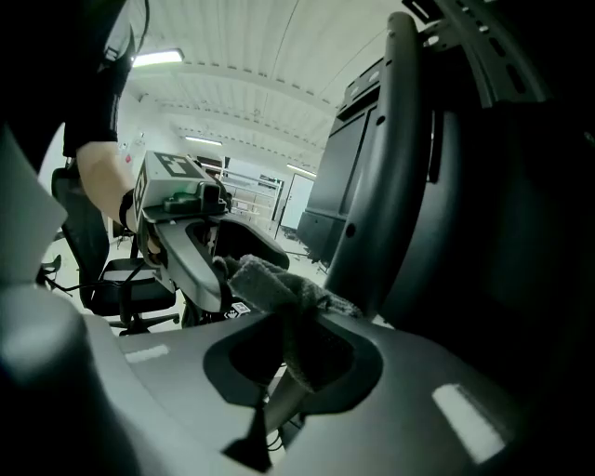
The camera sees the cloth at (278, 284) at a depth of 0.10 m.
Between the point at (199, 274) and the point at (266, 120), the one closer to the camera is the point at (199, 274).
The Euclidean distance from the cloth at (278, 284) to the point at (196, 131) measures 6.04 m.
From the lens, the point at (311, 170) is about 4.67 m away.
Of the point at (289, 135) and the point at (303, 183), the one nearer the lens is the point at (303, 183).
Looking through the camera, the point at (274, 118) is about 2.45 m away.
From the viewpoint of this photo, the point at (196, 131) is 3.47 m away.
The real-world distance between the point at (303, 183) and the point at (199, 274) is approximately 2.38 m.
